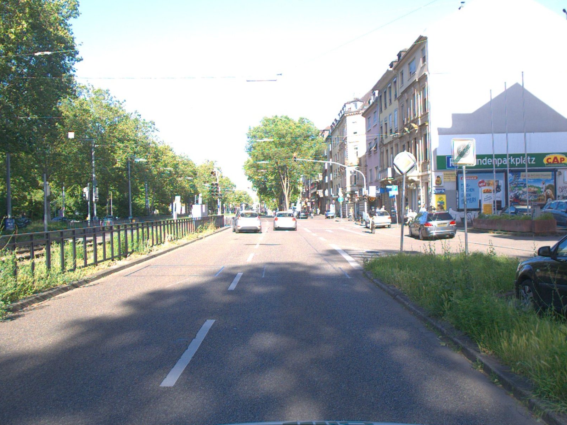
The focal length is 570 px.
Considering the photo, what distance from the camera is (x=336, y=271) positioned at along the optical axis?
14.2 m

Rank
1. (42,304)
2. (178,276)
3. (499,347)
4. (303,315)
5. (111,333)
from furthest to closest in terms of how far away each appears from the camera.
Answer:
(178,276)
(42,304)
(303,315)
(111,333)
(499,347)

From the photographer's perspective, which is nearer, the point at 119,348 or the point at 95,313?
the point at 119,348

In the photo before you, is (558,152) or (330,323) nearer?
(330,323)

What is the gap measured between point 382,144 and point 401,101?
33.5ft

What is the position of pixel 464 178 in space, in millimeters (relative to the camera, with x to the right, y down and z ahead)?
(13840, -2478, 43381)

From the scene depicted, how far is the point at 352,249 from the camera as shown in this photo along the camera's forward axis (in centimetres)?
2191

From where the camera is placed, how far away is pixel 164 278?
1267 centimetres

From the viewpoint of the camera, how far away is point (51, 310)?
8.72 m

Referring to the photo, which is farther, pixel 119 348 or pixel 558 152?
pixel 558 152

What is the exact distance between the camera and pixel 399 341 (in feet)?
21.7

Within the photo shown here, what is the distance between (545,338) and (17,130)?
45.0m

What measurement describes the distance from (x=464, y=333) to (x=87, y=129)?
65.0m

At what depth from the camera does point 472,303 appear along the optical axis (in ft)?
20.5

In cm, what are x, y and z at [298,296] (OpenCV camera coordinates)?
(27, 140, 997)

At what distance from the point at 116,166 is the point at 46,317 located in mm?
72606

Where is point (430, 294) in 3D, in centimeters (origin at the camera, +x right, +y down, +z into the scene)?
(219, 116, 848)

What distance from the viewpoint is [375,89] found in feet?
206

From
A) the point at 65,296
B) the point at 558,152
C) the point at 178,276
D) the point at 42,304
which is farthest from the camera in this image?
the point at 558,152

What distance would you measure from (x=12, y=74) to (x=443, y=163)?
30426 millimetres

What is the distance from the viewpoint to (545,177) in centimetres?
4347

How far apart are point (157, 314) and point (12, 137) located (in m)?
38.6

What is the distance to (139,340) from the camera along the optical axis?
6.67 metres
